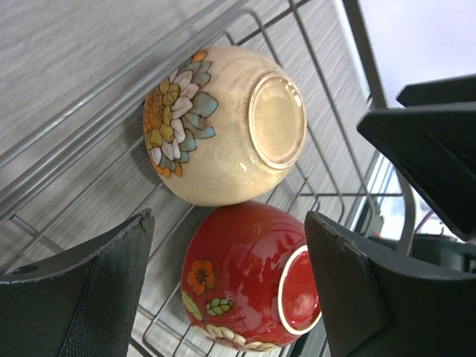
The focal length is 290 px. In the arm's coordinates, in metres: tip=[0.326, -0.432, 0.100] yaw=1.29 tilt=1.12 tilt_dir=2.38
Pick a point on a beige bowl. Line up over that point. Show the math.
Beige bowl: at (224, 126)
Going straight down, the gripper lands at: (151, 209)
Error right in the image ~ -0.002 m
Error up in the image ~ 0.046 m
Image right, in the arm's axes = (cos(yaw), sin(yaw)) = (cos(1.29), sin(1.29)) = (0.277, 0.961)
Image up, in the arm's axes = (-sin(yaw), cos(yaw)) = (-0.961, 0.277)
Move = error right * image right + error up * image up = -0.002 * (0.277, 0.961) + 0.046 * (-0.961, 0.277) = (-0.045, 0.011) m
Target = tip + move = (0.326, -0.432) + (-0.045, 0.011) = (0.281, -0.421) m
Distance to move = sqrt((-0.045)**2 + 0.011**2) = 0.046 m
Lined up before the move (within 0.02 m)? 0.046 >= 0.02, so no
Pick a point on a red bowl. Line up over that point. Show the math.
Red bowl: at (249, 279)
Going straight down, the gripper lands at: (151, 209)
Error right in the image ~ 0.029 m
Error up in the image ~ -0.042 m
Image right, in the arm's axes = (cos(yaw), sin(yaw)) = (cos(1.29), sin(1.29)) = (0.277, 0.961)
Image up, in the arm's axes = (-sin(yaw), cos(yaw)) = (-0.961, 0.277)
Move = error right * image right + error up * image up = 0.029 * (0.277, 0.961) + (-0.042) * (-0.961, 0.277) = (0.048, 0.016) m
Target = tip + move = (0.326, -0.432) + (0.048, 0.016) = (0.374, -0.416) m
Distance to move = sqrt(0.048**2 + 0.016**2) = 0.051 m
Lined up before the move (within 0.02 m)? 0.051 >= 0.02, so no
